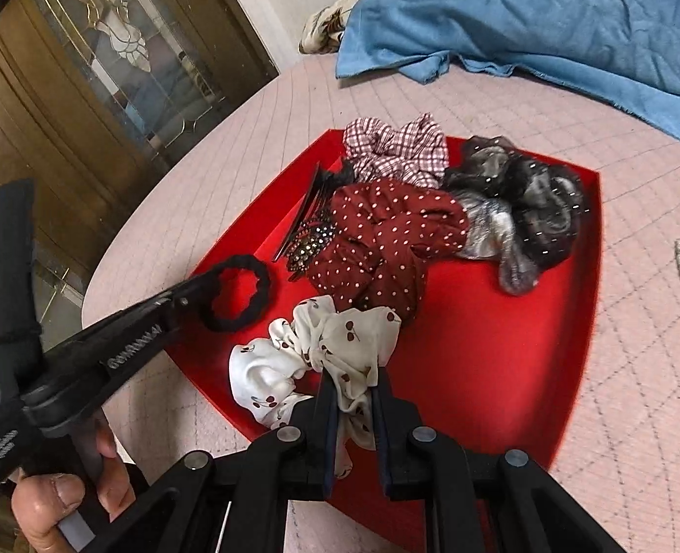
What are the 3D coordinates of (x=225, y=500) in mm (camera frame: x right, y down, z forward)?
(-31, 57, 58)

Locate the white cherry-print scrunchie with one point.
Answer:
(307, 351)

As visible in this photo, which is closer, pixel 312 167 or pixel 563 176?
pixel 563 176

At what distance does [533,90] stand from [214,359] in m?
0.464

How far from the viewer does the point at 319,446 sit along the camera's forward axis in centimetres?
7.3

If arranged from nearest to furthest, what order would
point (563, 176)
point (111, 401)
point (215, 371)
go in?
point (563, 176) → point (215, 371) → point (111, 401)

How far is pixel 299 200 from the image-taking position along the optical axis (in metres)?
0.261

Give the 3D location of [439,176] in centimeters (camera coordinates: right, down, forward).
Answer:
(6.8, -7.1, 19.5)

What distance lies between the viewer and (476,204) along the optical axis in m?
0.151

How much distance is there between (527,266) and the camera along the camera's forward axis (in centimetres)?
13.5

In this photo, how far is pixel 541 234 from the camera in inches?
4.93

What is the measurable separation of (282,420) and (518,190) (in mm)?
162

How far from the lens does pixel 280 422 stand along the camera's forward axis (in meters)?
0.120

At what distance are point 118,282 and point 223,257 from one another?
0.258 meters

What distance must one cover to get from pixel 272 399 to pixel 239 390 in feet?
0.054

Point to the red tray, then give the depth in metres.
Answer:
(527, 376), 0.121 metres

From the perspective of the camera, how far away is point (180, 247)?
12.06 inches

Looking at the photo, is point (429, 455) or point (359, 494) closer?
point (429, 455)

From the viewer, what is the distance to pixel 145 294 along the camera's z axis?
28.2 centimetres
